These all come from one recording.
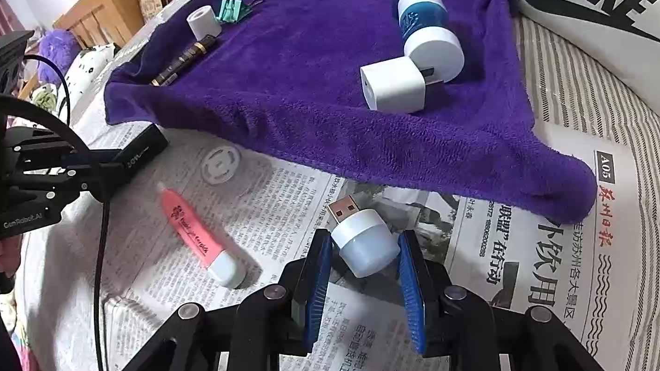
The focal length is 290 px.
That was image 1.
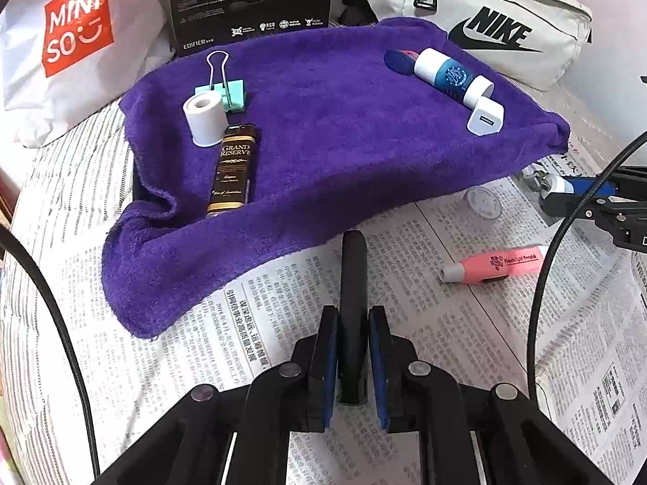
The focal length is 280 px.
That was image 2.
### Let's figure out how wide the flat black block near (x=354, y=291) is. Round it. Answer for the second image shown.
Around 1 centimetre across.

